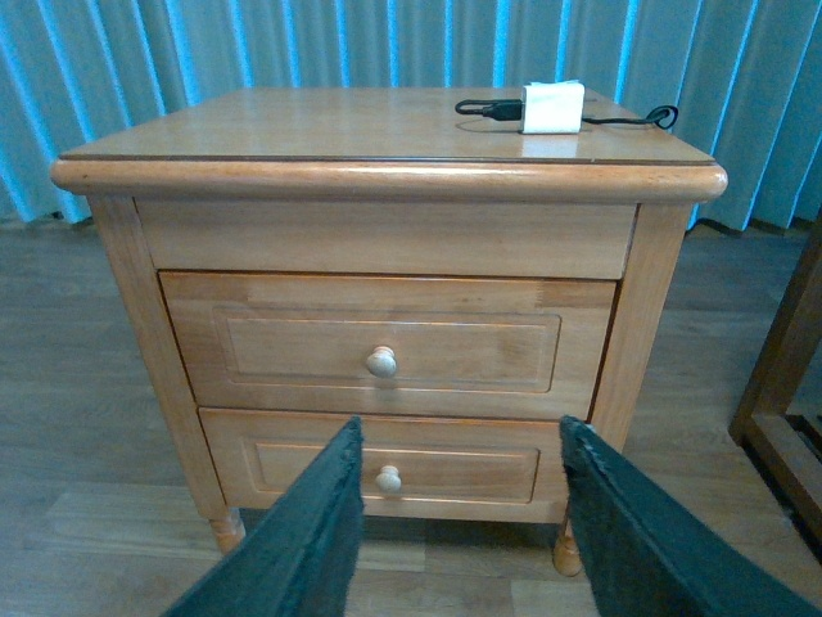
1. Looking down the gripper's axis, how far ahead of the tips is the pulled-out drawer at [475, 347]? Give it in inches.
11.1 in
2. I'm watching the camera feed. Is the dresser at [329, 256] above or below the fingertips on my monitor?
above
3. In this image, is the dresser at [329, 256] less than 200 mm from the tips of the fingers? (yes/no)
no
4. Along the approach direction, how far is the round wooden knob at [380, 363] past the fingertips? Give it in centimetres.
26.9 cm
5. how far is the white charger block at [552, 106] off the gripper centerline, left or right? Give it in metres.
right 0.101 m
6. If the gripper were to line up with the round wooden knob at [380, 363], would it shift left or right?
left
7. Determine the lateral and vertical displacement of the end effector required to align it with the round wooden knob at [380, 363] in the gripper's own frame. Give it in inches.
left 1.4 in / down 6.9 in
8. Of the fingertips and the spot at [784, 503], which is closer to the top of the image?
the fingertips
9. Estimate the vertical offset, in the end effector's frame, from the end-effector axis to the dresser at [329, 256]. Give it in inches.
down 3.5 in
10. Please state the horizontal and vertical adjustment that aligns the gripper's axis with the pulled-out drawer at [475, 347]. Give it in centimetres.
right 4.4 cm / down 16.9 cm
